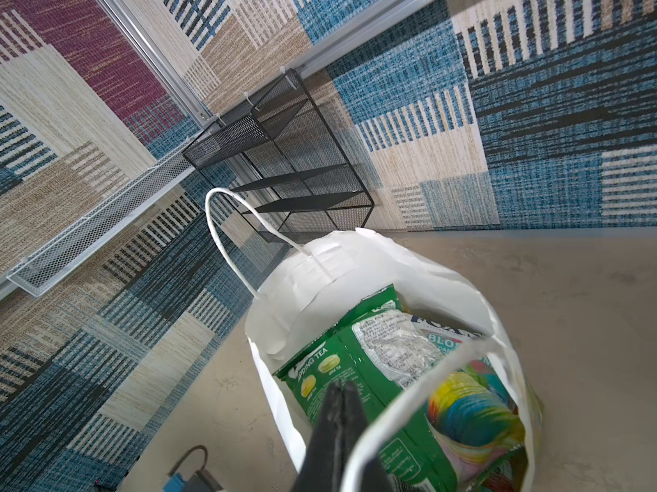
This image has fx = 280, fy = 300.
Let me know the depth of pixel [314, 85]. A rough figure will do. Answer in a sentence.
That's 525 millimetres.
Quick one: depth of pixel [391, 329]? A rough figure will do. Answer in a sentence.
The camera is 247 millimetres from pixel [391, 329].
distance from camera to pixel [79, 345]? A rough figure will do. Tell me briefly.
616 millimetres.
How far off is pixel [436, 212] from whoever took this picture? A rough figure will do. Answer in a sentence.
The depth is 578 millimetres.
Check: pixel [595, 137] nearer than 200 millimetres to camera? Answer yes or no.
no
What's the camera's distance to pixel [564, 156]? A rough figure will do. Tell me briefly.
385 millimetres.
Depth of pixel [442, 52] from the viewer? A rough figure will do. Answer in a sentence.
Pixel [442, 52] sits about 380 millimetres away.
